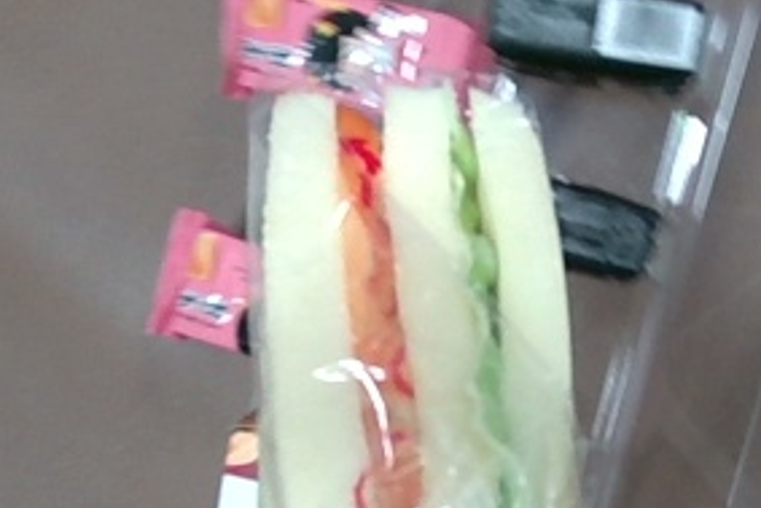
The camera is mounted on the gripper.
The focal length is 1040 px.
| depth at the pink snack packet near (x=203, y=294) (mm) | 450 |
